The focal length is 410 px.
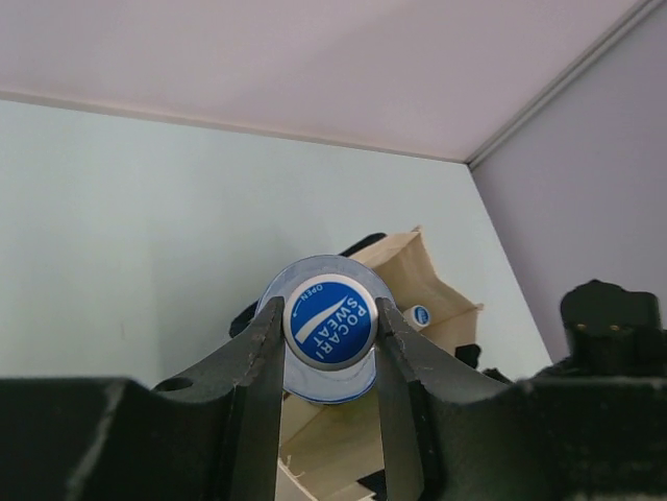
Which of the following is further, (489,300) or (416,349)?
(489,300)

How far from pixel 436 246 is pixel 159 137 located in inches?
23.92

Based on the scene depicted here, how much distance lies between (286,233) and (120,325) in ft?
1.031

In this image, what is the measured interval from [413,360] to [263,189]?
72.2 centimetres

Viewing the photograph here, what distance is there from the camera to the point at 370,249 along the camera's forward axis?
0.501m

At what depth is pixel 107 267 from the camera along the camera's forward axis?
23.02 inches

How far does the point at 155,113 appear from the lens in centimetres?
74.2

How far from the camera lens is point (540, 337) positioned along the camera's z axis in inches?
37.20

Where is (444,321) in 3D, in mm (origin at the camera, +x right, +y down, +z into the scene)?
(144, 91, 544)

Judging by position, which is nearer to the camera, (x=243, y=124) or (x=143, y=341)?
(x=143, y=341)

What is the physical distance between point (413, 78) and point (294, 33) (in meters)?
0.277

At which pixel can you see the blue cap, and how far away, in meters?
[329,321], 0.128 meters

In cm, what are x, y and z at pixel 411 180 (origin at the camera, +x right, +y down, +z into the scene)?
(18.1, -17.9, 99.3)

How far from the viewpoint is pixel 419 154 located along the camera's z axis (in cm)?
107.9

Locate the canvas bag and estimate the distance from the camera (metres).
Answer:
(417,271), 0.545 metres

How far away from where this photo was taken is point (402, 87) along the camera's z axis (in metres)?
0.849

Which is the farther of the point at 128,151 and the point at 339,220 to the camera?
the point at 339,220

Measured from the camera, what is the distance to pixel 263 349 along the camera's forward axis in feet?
0.320

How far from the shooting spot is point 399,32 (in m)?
0.726
